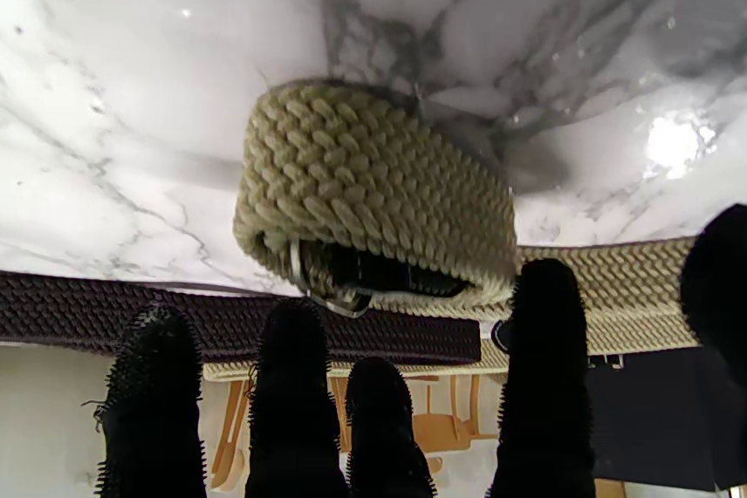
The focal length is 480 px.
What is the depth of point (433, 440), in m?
0.721
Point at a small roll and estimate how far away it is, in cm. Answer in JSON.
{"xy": [376, 190], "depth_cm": 9.7}
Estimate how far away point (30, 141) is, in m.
0.119
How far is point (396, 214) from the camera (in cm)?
9.9
